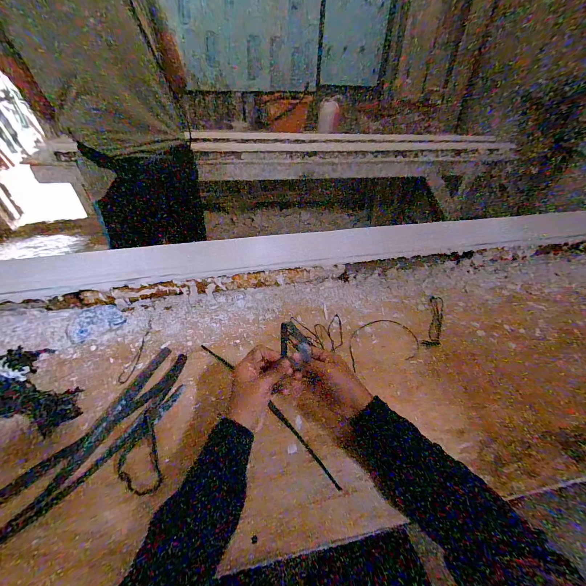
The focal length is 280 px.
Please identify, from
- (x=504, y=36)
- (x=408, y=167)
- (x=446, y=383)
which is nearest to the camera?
(x=446, y=383)

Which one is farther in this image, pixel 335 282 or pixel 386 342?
pixel 335 282

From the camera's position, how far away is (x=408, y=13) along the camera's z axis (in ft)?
5.14

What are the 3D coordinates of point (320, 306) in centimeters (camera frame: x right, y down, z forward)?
(5.8, 2.8, 60.2)

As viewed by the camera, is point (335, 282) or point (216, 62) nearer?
point (335, 282)

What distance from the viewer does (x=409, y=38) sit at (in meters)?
1.63

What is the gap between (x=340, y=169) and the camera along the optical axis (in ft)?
4.52

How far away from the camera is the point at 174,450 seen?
391 millimetres

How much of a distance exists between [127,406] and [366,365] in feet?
1.29

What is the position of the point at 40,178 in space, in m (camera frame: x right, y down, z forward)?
(-1.108, -0.502, 1.232)

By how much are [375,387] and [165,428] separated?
0.33 meters

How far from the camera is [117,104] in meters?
0.80

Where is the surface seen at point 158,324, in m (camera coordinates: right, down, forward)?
(-0.264, 0.062, 0.551)

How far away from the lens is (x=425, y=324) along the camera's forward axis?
0.58 m

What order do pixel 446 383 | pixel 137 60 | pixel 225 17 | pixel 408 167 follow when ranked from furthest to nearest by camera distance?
pixel 225 17 → pixel 408 167 → pixel 137 60 → pixel 446 383

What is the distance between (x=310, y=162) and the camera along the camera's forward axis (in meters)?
1.33

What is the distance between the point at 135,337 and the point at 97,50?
784mm

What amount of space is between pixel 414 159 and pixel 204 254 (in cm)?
121.2

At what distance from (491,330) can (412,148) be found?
1.07m

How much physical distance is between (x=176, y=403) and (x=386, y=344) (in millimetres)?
383

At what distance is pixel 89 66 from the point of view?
0.75 m

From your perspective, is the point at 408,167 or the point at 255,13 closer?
the point at 408,167

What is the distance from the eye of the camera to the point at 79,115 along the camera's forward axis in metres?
0.78
